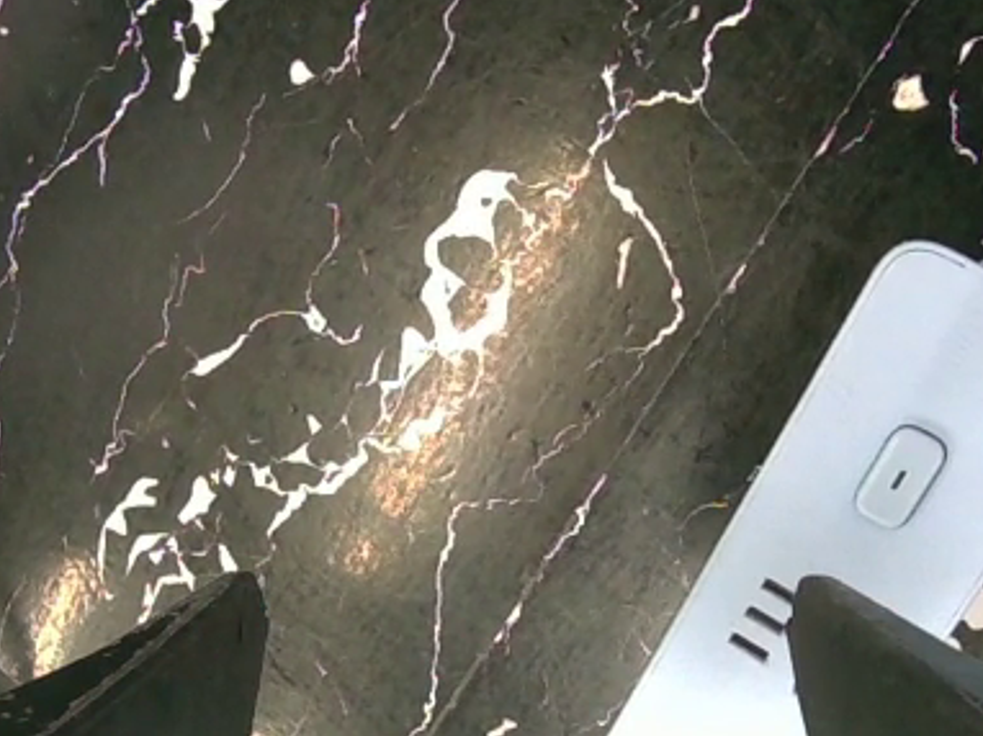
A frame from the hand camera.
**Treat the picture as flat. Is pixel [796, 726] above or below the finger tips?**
below

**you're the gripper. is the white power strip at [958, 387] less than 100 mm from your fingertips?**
yes

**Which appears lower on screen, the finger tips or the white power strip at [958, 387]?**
the finger tips

